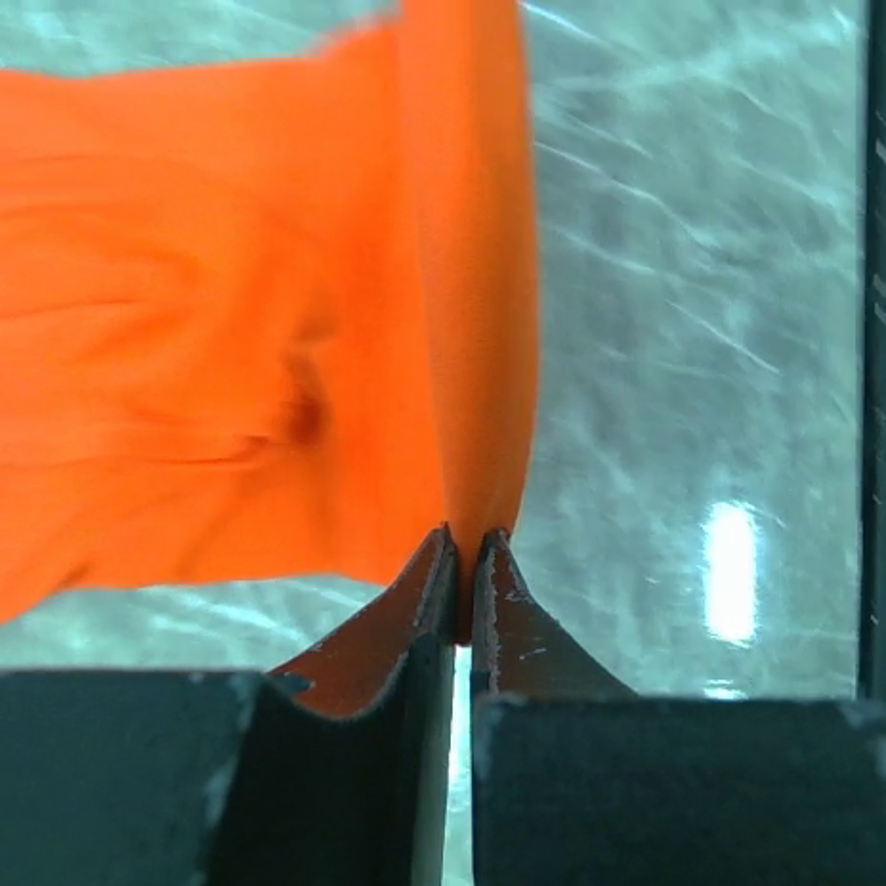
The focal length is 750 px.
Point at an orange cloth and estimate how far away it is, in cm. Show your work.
Location: (218, 306)
Opposite edges: (171, 69), (240, 578)
Size in pixels = sqrt((240 - 171)**2 + (578 - 69)**2) = 514 px
Real size ~ 21.6 cm
Distance from the camera = focal length * real size / size in pixels = 750 * 21.6 / 514 = 31.5 cm
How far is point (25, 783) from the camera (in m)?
0.03
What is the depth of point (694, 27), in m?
0.30
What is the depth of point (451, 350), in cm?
15.6
